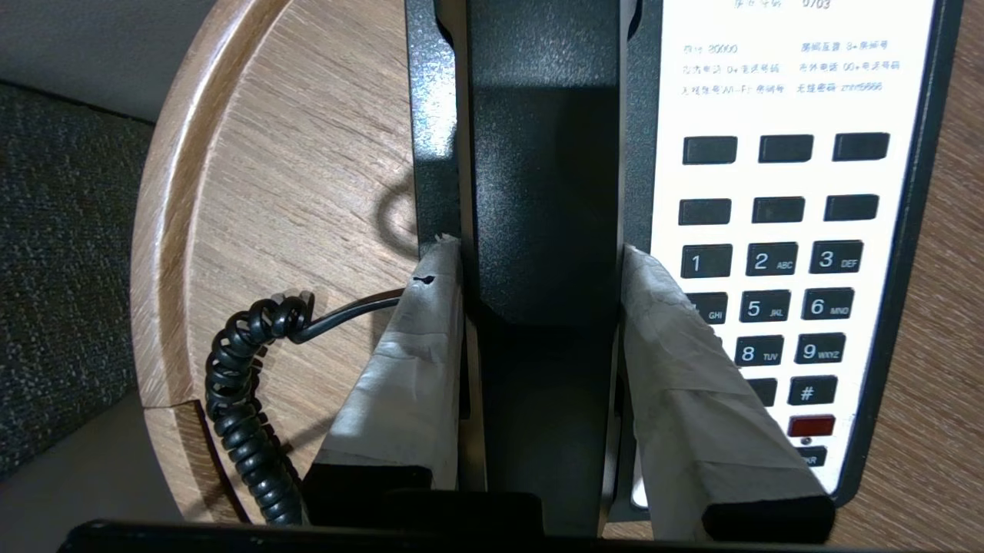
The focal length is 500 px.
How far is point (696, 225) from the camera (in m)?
0.150
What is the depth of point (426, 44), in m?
0.145
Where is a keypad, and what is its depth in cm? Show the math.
Location: (770, 256)
Endpoints: (747, 260), (796, 258)
Size in the image = √((796 - 747)² + (260 - 258)²) = 49 px
Physical size ≈ 1.5 cm
Depth = focal length × physical size / size in the image = 500 × 1.5 / 49 = 15.3 cm
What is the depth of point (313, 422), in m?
0.202
